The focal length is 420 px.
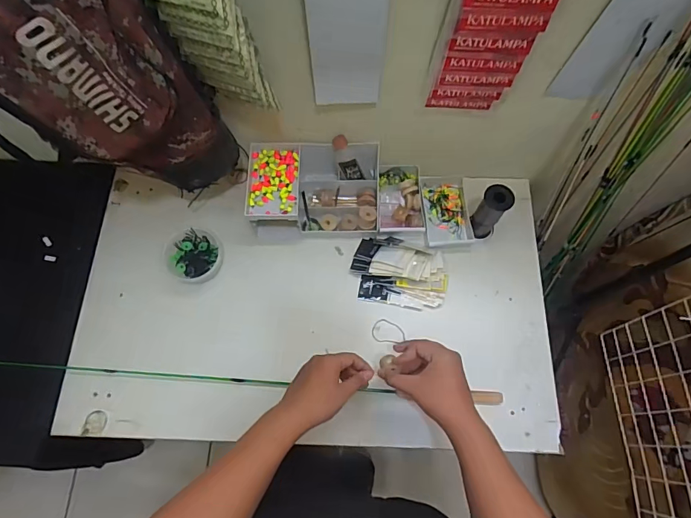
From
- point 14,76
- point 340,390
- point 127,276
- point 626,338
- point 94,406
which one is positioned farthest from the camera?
point 626,338

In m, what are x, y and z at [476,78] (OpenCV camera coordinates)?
(0.177, -0.245, 0.572)

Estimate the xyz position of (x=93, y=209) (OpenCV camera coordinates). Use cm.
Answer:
(-47.9, -9.5, 80.0)

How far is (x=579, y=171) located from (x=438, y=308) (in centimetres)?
31.4

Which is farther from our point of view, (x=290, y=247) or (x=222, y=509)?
(x=290, y=247)

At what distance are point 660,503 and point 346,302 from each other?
69.9cm

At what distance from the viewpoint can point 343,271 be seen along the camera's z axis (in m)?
0.77

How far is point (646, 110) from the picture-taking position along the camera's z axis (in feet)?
1.86

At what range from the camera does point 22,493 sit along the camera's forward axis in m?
1.30

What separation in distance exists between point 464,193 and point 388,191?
14.3 centimetres

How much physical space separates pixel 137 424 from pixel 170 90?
1.736 feet

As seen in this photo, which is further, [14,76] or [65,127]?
[65,127]

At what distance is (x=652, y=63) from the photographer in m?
0.54

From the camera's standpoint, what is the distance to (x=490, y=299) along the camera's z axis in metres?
0.75

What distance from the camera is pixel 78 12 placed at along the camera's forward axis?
39.1 cm

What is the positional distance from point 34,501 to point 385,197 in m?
1.49

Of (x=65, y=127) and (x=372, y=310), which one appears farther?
(x=372, y=310)

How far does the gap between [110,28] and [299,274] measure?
1.535 feet

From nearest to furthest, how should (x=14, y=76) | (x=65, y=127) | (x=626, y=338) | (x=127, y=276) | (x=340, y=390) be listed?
(x=14, y=76), (x=65, y=127), (x=340, y=390), (x=127, y=276), (x=626, y=338)

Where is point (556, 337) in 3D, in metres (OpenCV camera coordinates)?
(0.531, 0.198, 1.064)

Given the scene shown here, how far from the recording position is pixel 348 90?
0.62 meters

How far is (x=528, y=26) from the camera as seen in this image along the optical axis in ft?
1.59

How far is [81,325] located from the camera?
0.72 metres
